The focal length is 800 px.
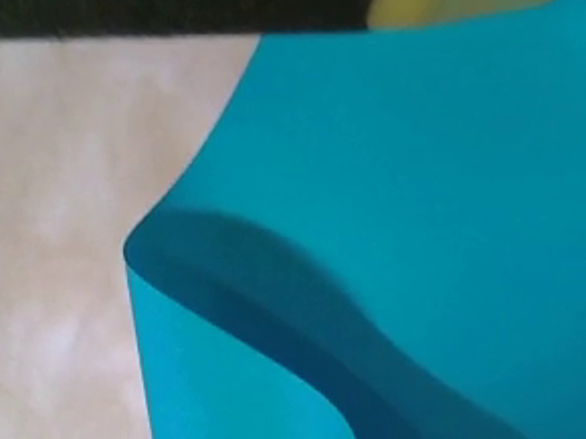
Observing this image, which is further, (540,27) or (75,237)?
(75,237)

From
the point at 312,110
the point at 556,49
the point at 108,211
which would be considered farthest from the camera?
the point at 108,211

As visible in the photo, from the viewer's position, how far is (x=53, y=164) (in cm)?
16.3

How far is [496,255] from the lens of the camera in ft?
0.319

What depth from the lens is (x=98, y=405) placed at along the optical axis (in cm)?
14.2

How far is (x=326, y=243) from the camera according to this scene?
11.4cm

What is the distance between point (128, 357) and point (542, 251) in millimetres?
77

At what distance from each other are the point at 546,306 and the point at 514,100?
0.087 feet

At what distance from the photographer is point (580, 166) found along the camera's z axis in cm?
9.3

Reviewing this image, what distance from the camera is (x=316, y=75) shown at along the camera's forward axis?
0.120 metres

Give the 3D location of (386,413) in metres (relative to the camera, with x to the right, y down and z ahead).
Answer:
(0.012, 0.026, 0.103)

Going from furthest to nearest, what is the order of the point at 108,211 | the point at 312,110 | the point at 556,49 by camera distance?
the point at 108,211, the point at 312,110, the point at 556,49

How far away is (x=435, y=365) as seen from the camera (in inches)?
3.93

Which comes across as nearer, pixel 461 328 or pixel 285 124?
pixel 461 328

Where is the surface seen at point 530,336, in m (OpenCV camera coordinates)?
(0.029, 0.014, 0.093)

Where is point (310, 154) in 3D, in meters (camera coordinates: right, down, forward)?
(0.003, -0.009, 0.118)

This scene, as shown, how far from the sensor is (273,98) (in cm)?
12.5

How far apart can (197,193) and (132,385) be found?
0.116 ft

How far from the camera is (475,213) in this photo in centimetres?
10.0

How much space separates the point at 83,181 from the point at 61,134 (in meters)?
0.013

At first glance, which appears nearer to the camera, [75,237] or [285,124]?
[285,124]

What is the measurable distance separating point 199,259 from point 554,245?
0.058m
